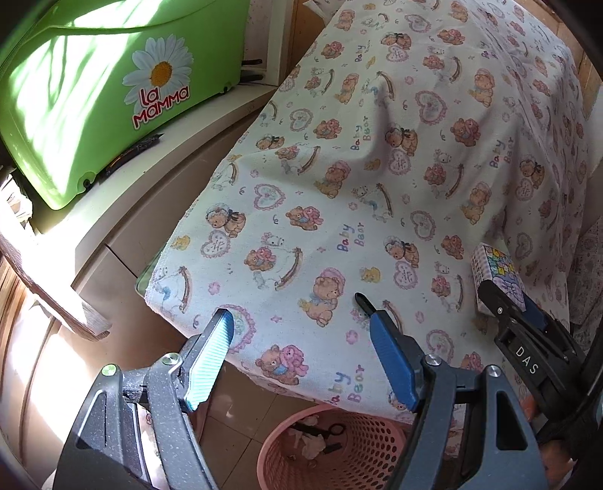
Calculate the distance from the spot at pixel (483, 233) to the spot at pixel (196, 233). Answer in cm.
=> 29.4 centimetres
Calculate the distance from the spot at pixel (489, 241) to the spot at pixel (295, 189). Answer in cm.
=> 23.2 centimetres
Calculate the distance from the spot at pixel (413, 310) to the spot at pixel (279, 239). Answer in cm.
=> 13.0 centimetres
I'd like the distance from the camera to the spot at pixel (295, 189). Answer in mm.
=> 234 millimetres
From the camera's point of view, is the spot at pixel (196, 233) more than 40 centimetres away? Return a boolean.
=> False
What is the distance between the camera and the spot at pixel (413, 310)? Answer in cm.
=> 17.3 centimetres
